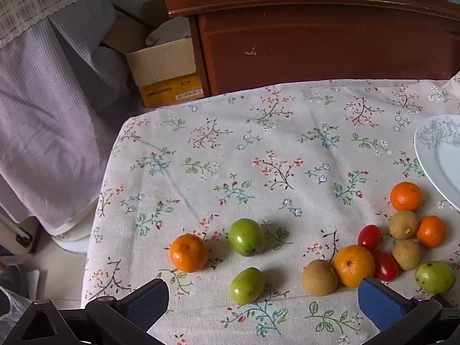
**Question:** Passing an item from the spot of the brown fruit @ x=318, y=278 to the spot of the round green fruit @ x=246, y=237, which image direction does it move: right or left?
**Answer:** Left

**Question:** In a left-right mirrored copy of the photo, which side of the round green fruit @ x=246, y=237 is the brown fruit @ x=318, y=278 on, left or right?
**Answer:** Left

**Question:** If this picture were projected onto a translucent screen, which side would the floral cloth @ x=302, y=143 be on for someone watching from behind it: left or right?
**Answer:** Left

